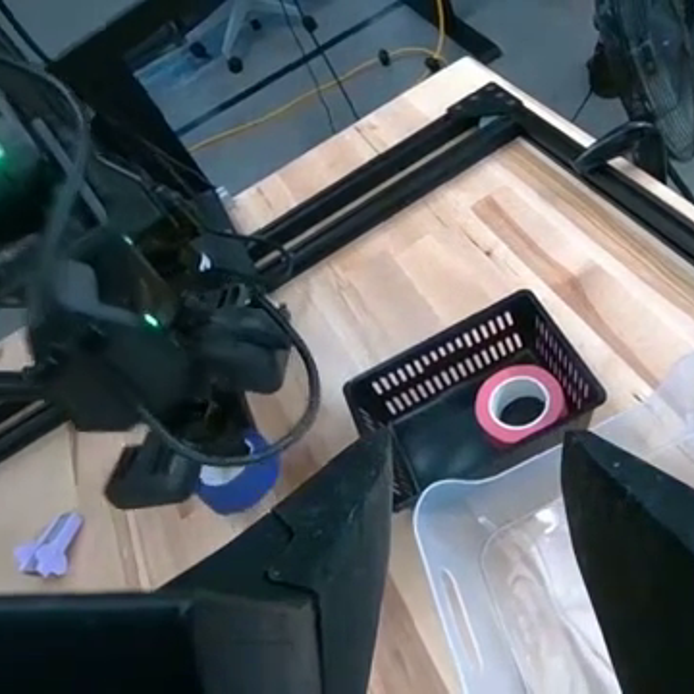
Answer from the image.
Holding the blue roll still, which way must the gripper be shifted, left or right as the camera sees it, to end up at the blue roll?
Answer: Left
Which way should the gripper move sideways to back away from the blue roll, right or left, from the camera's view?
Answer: Right
